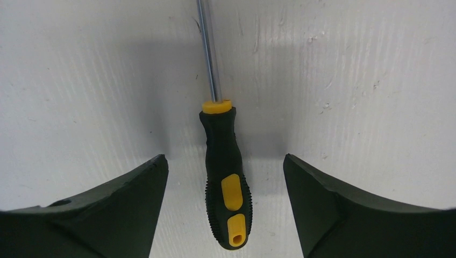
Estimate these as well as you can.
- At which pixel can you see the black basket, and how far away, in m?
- I can't find the black basket in this picture.
- Where in the image do you see a screwdriver, and how far from the camera (in m)?
- (232, 194), 0.138 meters
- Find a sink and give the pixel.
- There isn't a sink in this view.
